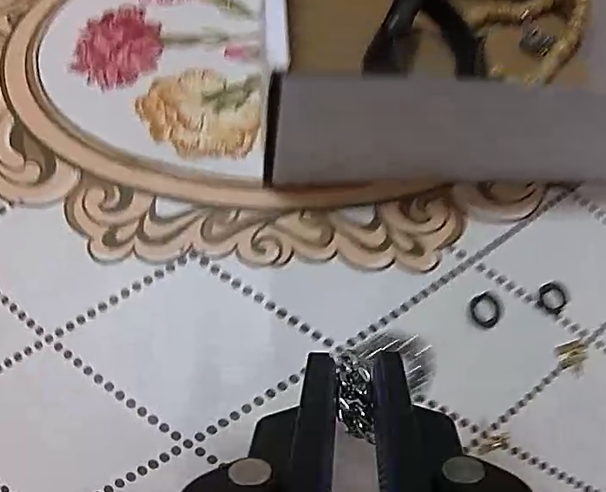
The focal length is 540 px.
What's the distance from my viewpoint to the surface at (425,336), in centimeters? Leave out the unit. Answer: 19
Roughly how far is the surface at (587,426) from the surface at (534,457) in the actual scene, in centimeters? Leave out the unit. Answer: 3
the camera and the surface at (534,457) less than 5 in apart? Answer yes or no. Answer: no
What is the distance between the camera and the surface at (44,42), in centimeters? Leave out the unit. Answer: 22
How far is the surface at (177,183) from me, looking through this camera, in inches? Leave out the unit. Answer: 8
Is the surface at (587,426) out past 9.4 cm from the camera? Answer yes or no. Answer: yes
